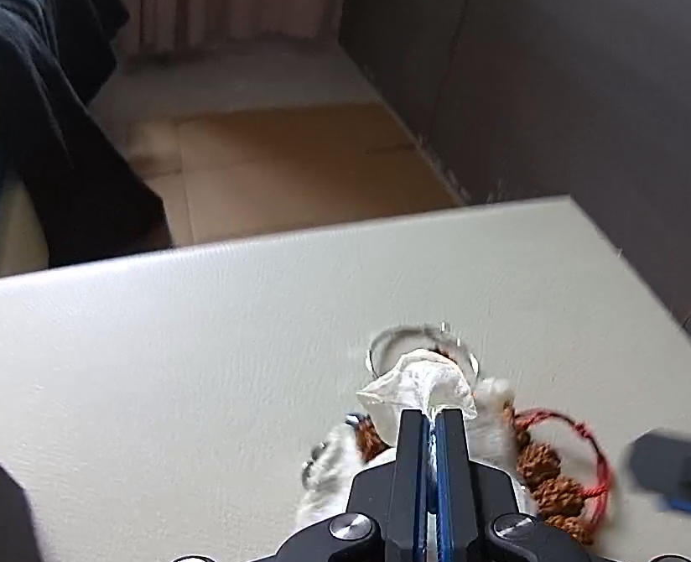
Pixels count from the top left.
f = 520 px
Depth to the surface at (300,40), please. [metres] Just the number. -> 1.554
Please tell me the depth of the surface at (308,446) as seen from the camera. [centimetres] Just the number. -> 19.7
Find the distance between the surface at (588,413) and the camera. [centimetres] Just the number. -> 21.8
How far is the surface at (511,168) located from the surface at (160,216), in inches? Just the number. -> 25.3
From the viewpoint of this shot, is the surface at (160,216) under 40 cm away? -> No
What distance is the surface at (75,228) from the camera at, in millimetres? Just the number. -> 692
